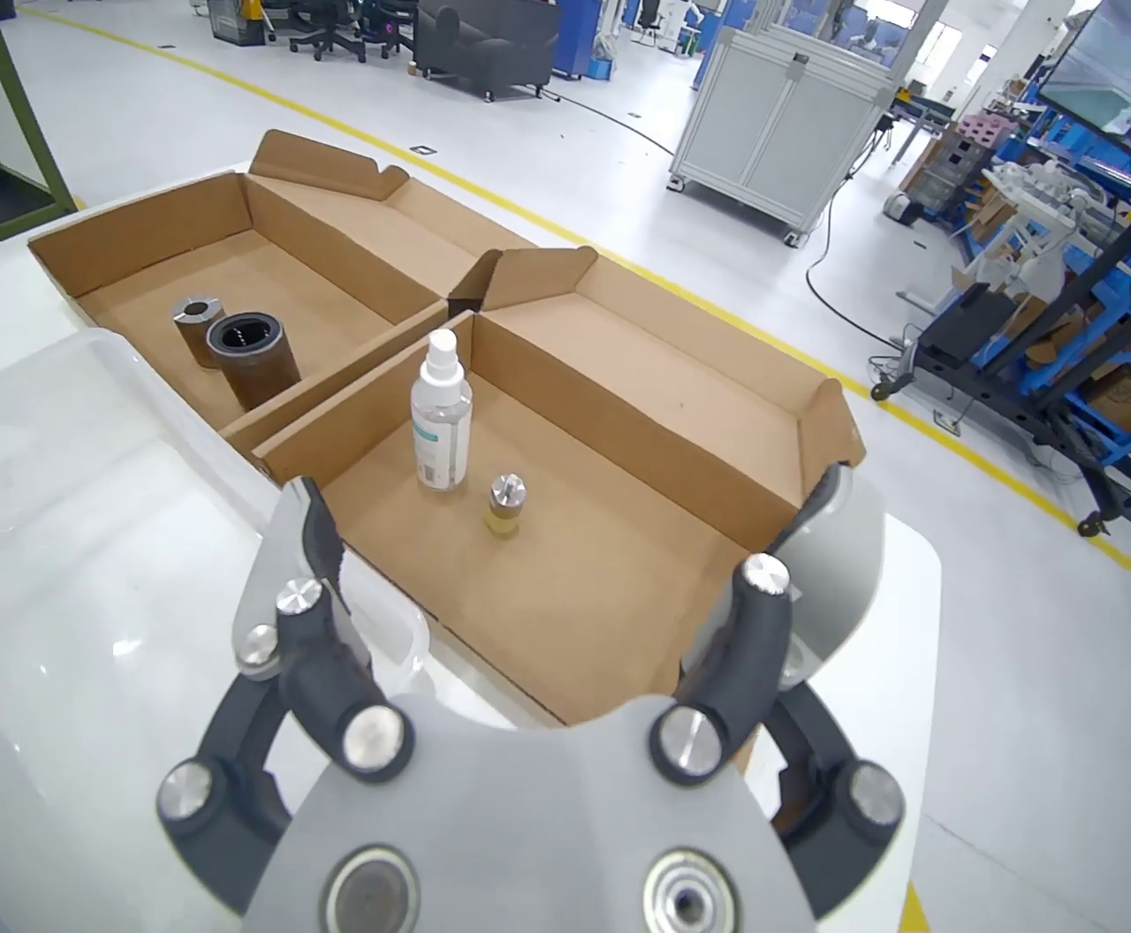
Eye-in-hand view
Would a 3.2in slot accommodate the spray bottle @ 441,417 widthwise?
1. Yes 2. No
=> 1
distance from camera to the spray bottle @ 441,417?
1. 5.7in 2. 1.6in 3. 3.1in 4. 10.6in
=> 4
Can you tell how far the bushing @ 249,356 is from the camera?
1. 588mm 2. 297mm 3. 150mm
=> 2
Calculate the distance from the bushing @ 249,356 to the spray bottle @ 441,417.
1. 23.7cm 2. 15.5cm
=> 2
